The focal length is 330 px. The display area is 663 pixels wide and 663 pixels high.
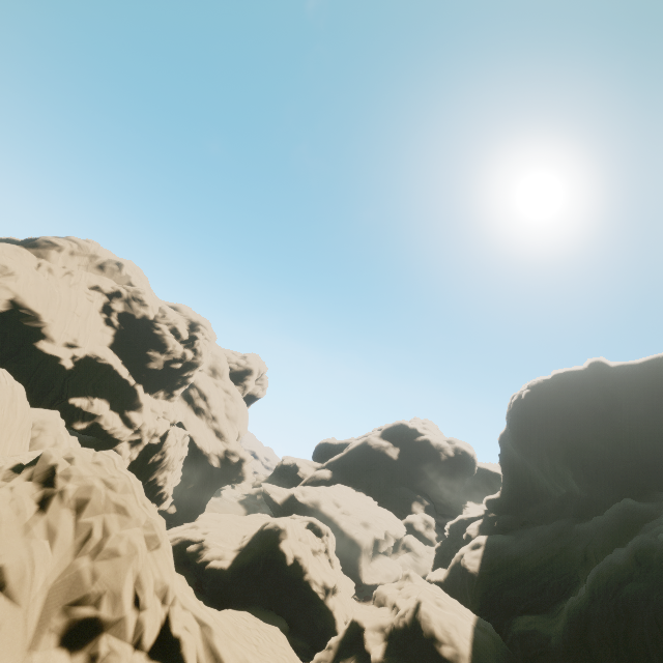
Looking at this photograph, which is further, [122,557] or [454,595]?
[454,595]

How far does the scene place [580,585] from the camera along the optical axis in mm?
33125

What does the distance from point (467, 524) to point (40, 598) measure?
6298 cm

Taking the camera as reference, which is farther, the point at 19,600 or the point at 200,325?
the point at 200,325

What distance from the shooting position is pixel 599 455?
42125 millimetres

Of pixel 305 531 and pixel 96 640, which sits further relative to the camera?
pixel 305 531

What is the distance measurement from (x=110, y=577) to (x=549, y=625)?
38746mm

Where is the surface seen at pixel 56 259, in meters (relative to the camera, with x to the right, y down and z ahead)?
(-42.29, -11.07, 50.97)

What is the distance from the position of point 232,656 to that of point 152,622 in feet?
10.3

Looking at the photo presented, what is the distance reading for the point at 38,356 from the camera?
42.6 m

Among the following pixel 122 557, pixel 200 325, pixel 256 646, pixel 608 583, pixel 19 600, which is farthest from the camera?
pixel 200 325

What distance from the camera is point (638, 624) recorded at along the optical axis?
22156mm

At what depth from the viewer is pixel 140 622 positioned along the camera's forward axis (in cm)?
1176

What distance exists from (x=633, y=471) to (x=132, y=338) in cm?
7290

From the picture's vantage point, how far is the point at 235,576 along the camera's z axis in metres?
39.9

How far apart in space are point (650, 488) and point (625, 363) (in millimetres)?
15207

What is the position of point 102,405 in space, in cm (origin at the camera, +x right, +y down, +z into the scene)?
(-3320, 1072, 4797)

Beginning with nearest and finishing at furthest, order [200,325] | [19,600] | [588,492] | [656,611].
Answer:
[19,600] < [656,611] < [588,492] < [200,325]

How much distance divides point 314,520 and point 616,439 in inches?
1640

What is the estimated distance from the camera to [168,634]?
12.0m

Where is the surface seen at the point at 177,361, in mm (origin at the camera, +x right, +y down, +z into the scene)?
(-27365, 5252, 58969)

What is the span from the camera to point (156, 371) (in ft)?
184

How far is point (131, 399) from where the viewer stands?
5188 cm
